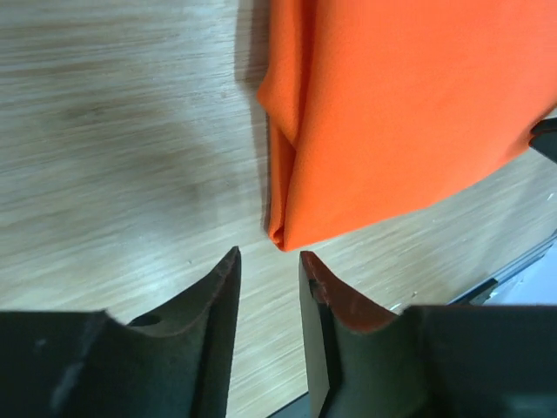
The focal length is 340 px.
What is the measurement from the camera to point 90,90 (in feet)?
0.333

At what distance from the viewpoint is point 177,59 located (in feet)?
0.358

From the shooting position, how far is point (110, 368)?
3.5 centimetres

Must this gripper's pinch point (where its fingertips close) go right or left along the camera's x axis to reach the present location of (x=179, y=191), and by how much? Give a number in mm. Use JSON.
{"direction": "left", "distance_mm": 37}

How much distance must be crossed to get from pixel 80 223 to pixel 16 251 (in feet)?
0.072

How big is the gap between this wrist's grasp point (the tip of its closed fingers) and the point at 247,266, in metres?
0.049

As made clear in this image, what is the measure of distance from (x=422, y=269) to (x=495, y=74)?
0.716ft

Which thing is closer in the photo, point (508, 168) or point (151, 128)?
point (151, 128)

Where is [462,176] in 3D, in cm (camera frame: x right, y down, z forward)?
(12.9, -2.4, 23.9)

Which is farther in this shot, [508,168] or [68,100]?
[508,168]

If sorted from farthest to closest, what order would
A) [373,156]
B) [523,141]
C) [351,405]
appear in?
[523,141]
[373,156]
[351,405]

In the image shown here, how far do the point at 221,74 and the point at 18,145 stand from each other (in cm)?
6.7

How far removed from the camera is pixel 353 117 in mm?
146

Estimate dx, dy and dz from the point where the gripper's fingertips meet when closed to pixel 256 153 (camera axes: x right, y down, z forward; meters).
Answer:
(-0.007, -0.043, 0.000)

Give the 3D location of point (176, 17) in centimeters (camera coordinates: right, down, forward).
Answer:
(-3.1, -5.8, 10.2)

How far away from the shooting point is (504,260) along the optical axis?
534mm

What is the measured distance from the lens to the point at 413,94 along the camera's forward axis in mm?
159

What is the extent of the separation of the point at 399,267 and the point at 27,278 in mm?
281

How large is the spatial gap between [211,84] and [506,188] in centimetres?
34.1

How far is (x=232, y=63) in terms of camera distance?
11.9 centimetres

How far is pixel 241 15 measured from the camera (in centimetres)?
11.1

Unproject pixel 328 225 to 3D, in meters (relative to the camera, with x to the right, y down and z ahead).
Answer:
(0.027, 0.008, 0.188)

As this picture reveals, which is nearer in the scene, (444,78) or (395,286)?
(444,78)

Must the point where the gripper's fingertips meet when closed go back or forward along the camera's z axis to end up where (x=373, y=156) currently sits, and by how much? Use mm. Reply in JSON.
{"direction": "forward", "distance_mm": 21}

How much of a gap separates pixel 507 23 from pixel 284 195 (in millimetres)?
138

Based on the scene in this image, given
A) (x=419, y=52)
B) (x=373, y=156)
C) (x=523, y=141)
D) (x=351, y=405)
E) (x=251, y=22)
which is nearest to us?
(x=351, y=405)

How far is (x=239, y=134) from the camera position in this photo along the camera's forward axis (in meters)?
0.139
